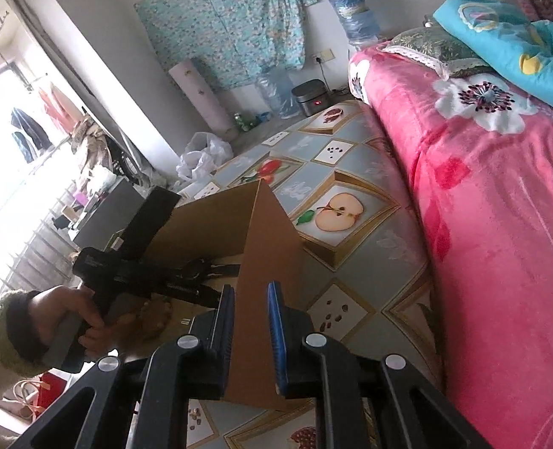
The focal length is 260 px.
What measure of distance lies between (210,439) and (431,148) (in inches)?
17.59

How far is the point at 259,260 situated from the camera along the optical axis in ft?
0.75

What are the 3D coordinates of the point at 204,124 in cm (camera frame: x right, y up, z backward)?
(-60.9, 87.4, -209.0)

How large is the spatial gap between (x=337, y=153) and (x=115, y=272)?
378mm

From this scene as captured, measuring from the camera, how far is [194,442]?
0.21m

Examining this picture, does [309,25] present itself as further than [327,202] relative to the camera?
Yes

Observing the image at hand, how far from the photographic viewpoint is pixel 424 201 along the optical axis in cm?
29.9

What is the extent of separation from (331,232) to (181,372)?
287 millimetres

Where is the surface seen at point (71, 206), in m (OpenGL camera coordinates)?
(-1.472, 0.139, -1.468)

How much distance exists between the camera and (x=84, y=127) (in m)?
1.64

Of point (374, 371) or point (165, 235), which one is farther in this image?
point (165, 235)

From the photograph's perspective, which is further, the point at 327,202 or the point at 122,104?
the point at 122,104

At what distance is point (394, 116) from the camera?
16.25 inches

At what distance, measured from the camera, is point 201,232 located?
0.36 m

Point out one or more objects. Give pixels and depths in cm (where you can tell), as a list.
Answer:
- blue pillow (514, 36)
- pink blanket (507, 224)
- fruit-patterned cloth (341, 211): 34.4 cm
- white bag (205, 156): 170.9 cm

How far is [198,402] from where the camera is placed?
0.24 m

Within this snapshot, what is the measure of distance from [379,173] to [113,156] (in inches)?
82.98

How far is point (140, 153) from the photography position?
183.6 cm
